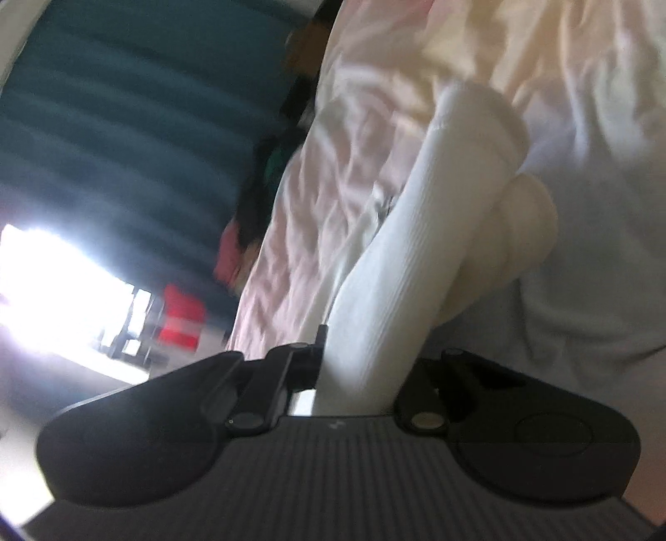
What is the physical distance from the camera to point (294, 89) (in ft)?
4.585

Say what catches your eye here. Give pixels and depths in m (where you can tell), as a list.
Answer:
- garment (416, 229)
- pale wrinkled sheet (366, 146): 0.336 m

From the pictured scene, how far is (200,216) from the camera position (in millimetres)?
1493

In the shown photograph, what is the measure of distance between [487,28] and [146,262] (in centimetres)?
174.1

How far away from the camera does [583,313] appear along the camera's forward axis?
0.115 meters

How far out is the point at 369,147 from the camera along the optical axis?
33.2cm

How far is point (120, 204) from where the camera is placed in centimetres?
132.6

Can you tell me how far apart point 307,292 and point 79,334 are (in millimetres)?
2167

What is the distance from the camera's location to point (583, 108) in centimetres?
13.6

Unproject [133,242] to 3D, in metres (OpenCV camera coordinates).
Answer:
(-1.102, -0.097, 1.405)

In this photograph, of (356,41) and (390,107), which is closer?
(390,107)

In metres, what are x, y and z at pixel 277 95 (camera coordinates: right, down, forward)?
(-0.315, -0.852, 1.419)

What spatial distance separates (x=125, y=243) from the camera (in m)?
1.390

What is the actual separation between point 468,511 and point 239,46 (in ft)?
5.833

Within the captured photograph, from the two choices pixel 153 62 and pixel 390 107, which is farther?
pixel 153 62

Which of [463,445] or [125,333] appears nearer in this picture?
[463,445]

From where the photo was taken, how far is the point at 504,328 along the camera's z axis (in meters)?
0.151

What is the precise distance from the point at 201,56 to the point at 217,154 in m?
0.557
